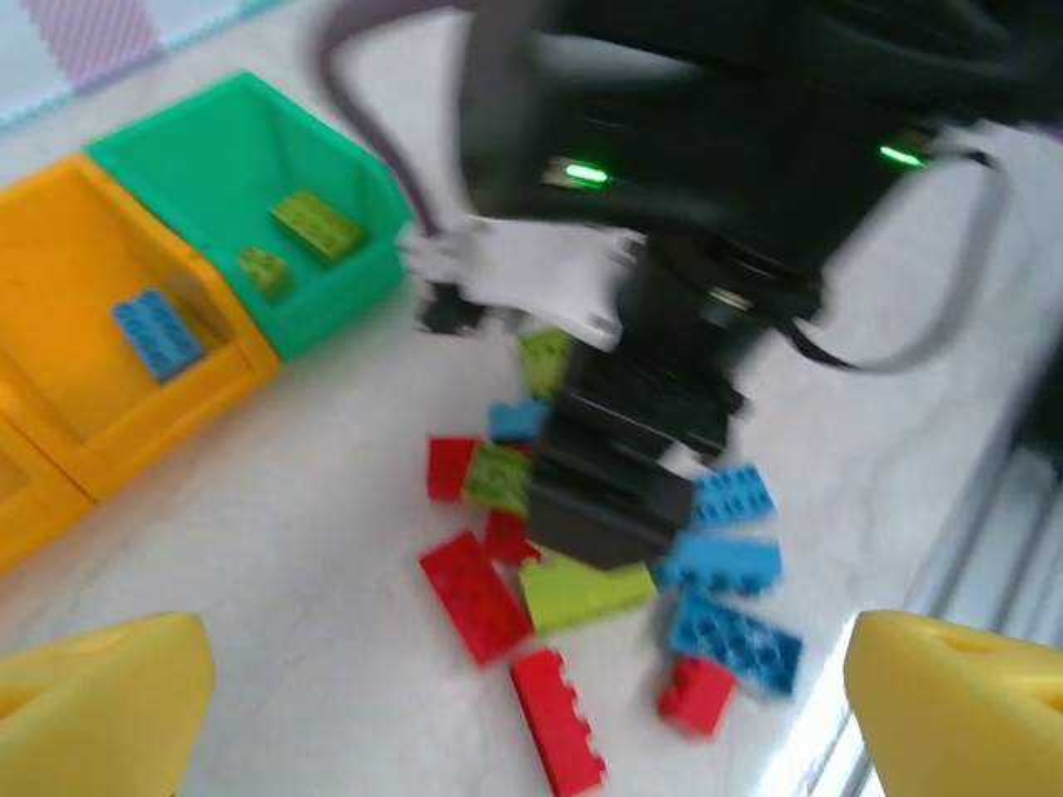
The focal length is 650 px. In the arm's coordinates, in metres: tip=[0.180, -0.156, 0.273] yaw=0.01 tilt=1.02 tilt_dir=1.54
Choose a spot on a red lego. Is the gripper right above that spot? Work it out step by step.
Red lego: at (573, 767)
Spot straight below the gripper: (490, 762)
Gap right in the picture ≈ 0.036 m
Gap up in the picture ≈ -0.004 m
Picture right, in the arm's axes = (cos(yaw), sin(yaw)) = (cos(0.01), sin(0.01)) = (1.000, 0.010)
Picture up, in the arm's axes = (-sin(yaw), cos(yaw)) = (-0.010, 1.000)
Move = gap right · picture right + gap up · picture up = 0.036 · (1.000, 0.010) + (-0.004) · (-0.010, 1.000) = (0.036, -0.004) m
Goal = tip + move = (0.180, -0.156) + (0.036, -0.004) = (0.216, -0.160) m
Distance to move = √(0.036² + (-0.004)²) = 0.036 m
Lined up (within 0.02 m)? 0.036 ≥ 0.02, so no
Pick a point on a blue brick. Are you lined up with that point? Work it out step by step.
Blue brick: at (160, 336)
Spot straight below the gripper: (490, 762)
Gap right in the picture ≈ -0.208 m
Gap up in the picture ≈ 0.227 m
Picture right, in the arm's axes = (cos(yaw), sin(yaw)) = (cos(0.01), sin(0.01)) = (1.000, 0.010)
Picture up, in the arm's axes = (-sin(yaw), cos(yaw)) = (-0.010, 1.000)
Move = gap right · picture right + gap up · picture up = -0.208 · (1.000, 0.010) + 0.227 · (-0.010, 1.000) = (-0.210, 0.225) m
Goal = tip + move = (0.180, -0.156) + (-0.210, 0.225) = (-0.030, 0.069) m
Distance to move = √((-0.210)² + 0.225²) = 0.308 m
Lined up (within 0.02 m)? 0.308 ≥ 0.02, so no
